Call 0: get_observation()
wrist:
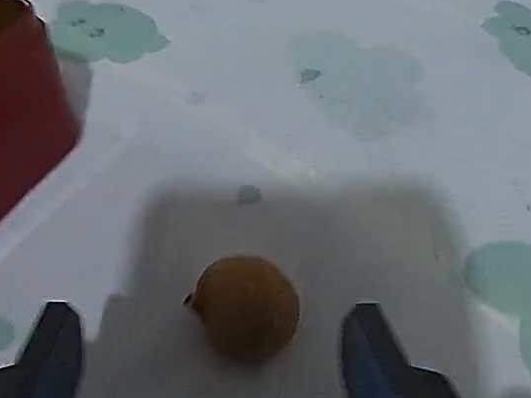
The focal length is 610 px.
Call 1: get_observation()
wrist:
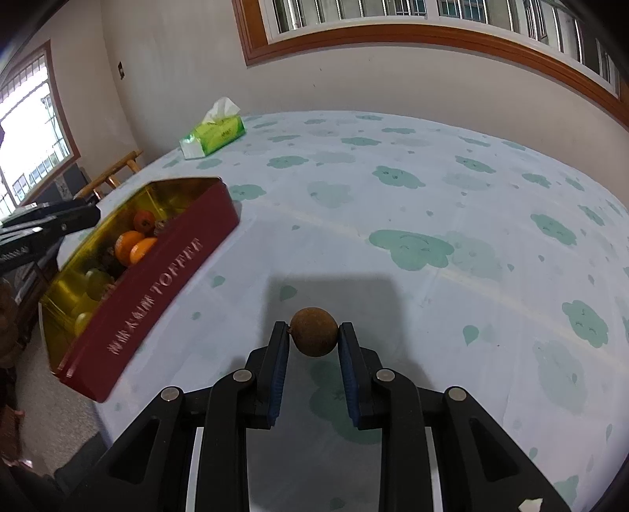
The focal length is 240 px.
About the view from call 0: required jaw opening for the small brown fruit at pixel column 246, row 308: 0.023 m.
